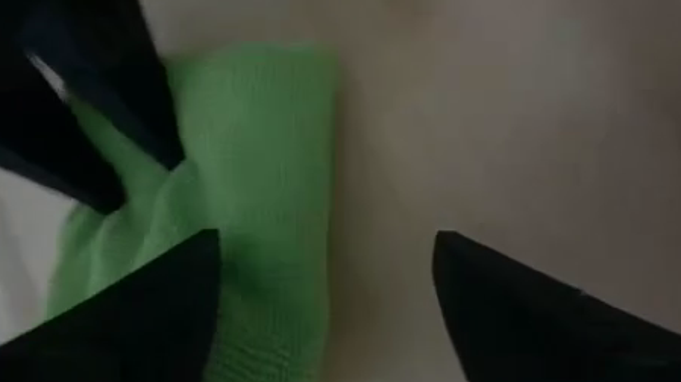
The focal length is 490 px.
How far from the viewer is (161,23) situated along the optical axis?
0.17m

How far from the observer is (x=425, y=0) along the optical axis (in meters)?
0.13

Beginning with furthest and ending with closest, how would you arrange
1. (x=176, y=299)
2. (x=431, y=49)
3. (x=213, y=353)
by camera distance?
(x=431, y=49) > (x=213, y=353) > (x=176, y=299)

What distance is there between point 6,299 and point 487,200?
0.23 metres

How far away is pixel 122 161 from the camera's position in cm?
15.3

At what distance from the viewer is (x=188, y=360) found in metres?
0.08

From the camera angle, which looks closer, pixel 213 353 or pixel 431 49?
pixel 213 353

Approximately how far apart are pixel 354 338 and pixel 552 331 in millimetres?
81

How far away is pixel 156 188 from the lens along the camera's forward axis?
5.73 inches

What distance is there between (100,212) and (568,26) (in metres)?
0.14

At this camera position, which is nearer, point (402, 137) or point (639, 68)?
point (639, 68)

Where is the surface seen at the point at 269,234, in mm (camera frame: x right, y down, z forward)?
(-17, 10, 117)

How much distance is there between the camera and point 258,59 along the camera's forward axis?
0.406 ft

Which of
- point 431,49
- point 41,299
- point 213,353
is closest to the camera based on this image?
point 213,353

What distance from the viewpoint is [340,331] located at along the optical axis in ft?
0.48

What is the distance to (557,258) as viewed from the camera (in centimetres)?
11.9

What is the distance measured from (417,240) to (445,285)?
3.1cm

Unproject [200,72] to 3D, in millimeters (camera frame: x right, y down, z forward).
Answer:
(-38, -32, 130)

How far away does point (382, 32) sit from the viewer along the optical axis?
0.13 m

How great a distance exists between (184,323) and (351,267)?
0.07 meters

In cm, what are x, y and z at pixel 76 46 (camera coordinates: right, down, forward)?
(-6.2, -3.4, 10.9)

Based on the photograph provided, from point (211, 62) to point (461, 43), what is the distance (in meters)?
0.07

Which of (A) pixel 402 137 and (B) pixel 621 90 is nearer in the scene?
(B) pixel 621 90
